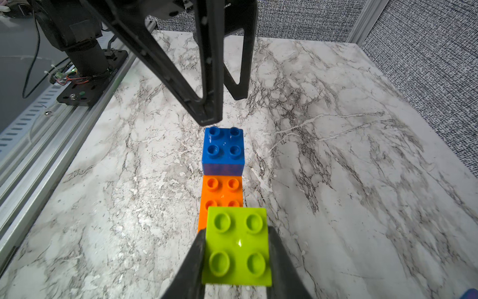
If the arm drove the camera straight at either of the green toy block near (236,253) or the orange brick near (221,193) at the same speed, which would leave less time to stop before impact?

The green toy block

Would a stick that only spans the distance from the camera to the orange brick near (221,193) be long enough to touch the green toy block near (236,253) from the camera?

Yes

